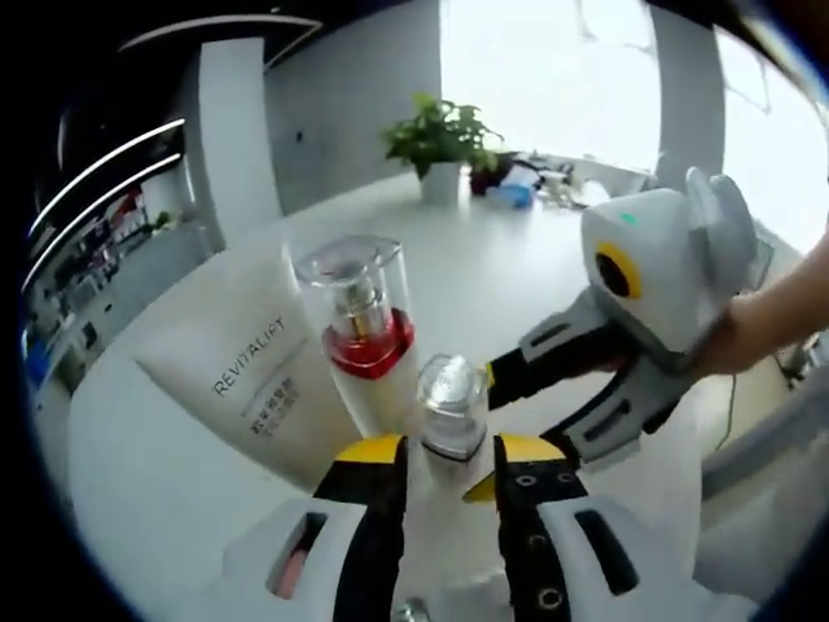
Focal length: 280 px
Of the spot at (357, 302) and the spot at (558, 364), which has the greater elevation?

the spot at (357, 302)

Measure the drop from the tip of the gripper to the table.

3.5 inches

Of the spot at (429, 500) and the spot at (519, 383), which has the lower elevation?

the spot at (429, 500)

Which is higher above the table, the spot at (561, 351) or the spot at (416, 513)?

the spot at (561, 351)

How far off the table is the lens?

8.1 inches

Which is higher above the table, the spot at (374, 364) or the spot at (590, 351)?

the spot at (374, 364)

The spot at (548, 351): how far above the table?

3.8 inches

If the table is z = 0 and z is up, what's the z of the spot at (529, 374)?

3.3 inches

